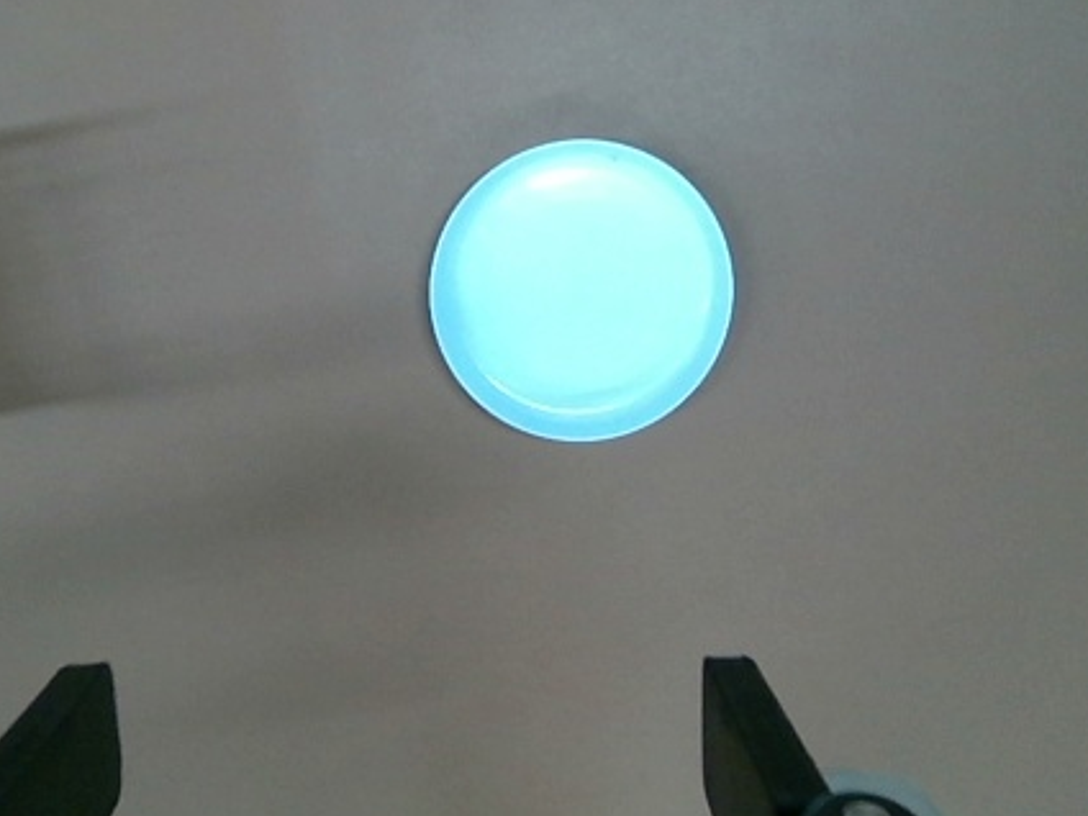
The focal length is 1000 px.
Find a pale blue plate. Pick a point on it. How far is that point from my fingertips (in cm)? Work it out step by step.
Where the fingertips would meet: at (410, 678), depth ≈ 16.4 cm
Pale blue plate: at (581, 291), depth ≈ 61.4 cm
Ahead = object depth − fingertip depth = 61.4 − 16.4 = 45.0 cm
Right of the fingertips ≈ 7.5 cm
Down from the fingertips ≈ -7.6 cm
Distance = √(ahead² + right² + down²) = √(45.0² + 7.5² + (-7.6)²) = 46.2 cm
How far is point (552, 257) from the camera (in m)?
0.610
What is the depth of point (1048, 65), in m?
0.590
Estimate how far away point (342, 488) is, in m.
0.636
